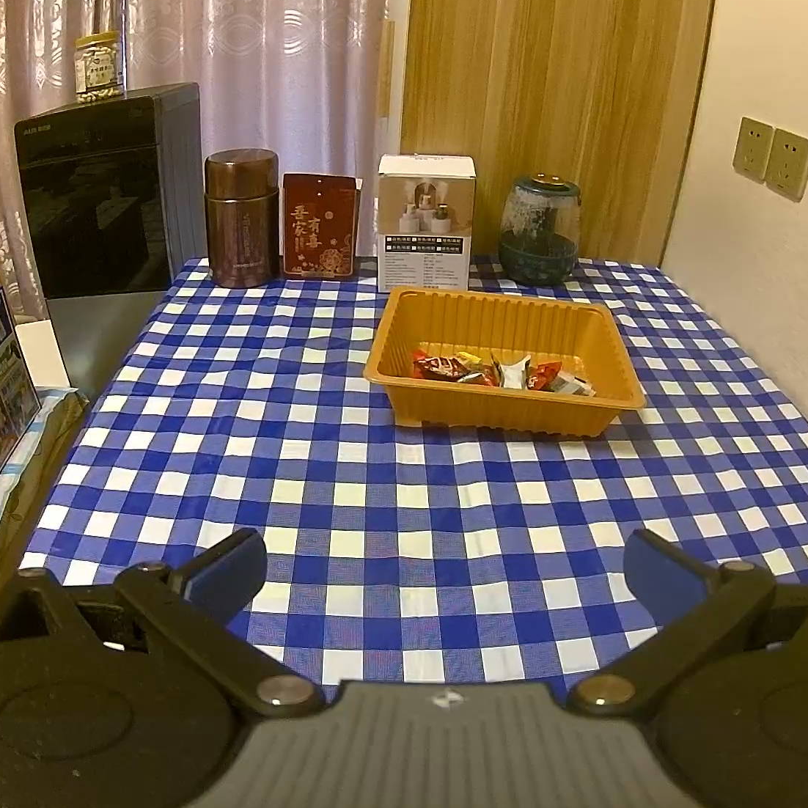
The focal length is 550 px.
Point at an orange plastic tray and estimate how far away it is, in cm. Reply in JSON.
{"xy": [413, 324], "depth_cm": 67.7}
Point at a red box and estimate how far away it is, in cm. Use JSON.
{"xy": [321, 226], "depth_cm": 75.2}
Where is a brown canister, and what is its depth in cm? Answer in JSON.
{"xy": [240, 218], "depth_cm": 70.8}
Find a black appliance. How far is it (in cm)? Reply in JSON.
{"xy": [108, 193], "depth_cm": 81.1}
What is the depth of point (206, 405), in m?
0.539
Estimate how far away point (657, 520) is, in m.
0.466
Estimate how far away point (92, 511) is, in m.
0.397
